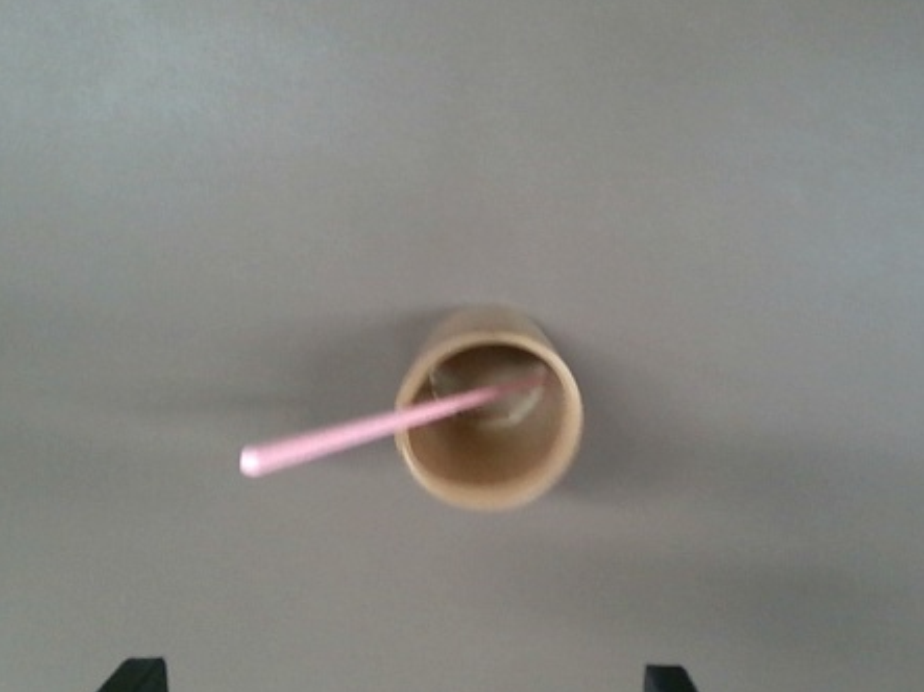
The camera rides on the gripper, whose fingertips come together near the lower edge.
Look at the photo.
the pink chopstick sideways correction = Left 5 centimetres
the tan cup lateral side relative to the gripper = Right
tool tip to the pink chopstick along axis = 13 centimetres
